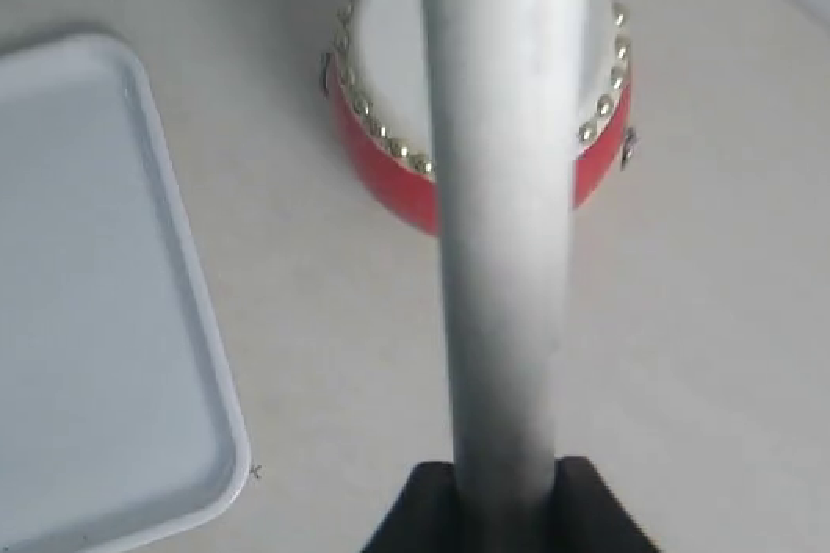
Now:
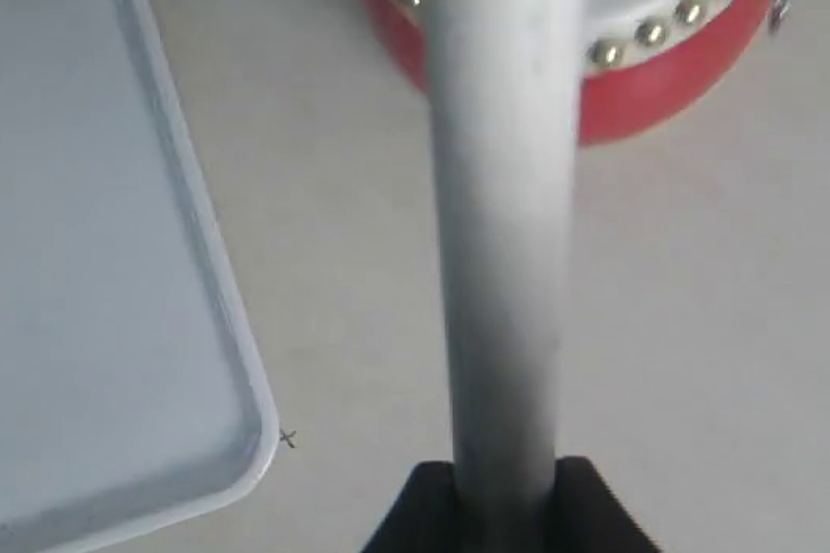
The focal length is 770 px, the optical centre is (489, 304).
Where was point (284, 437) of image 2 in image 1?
[252, 470]
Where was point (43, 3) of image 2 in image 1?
[68, 126]
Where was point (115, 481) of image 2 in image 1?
[107, 506]
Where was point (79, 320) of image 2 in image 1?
[83, 373]
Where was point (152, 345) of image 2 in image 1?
[146, 393]
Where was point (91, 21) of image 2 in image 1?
[108, 141]
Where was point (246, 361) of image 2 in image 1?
[226, 404]
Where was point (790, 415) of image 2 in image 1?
[644, 441]
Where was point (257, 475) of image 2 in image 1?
[231, 496]
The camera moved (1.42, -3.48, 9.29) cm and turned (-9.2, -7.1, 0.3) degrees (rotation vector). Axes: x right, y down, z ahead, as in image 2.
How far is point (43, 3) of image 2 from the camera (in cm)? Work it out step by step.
In image 1: (68, 126)
Lens distortion: small
Corrected for the turn = (68, 126) rotated by (9.2, 7.1, -0.3) degrees = (166, 6)
Shift in x = 166 − 43 = 123 px
Pixels from centre = 166 − 489 = -323 px
Depth = (focal length × move right − pixels from centre × move ahead) / shift = (770 × 1.42 − (-323) × 9.29) / 123 = (1093.4 − (-3000.67)) / 123 = 4094.07 / 123 = 33.3 cm
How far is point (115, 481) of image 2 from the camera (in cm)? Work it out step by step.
In image 1: (107, 506)
Lens distortion: small
Corrected for the turn = (107, 506) rotated by (9.2, 7.1, -0.3) degrees = (229, 373)
Shift in x = 229 − 115 = 114 px
Pixels from centre = 229 − 489 = -260 px
Depth = (focal length × move right − pixels from centre × move ahead) / shift = (770 × 1.42 − (-260) × 9.29) / 114 = (1093.4 − (-2415.4)) / 114 = 3508.8 / 114 = 30.8 cm
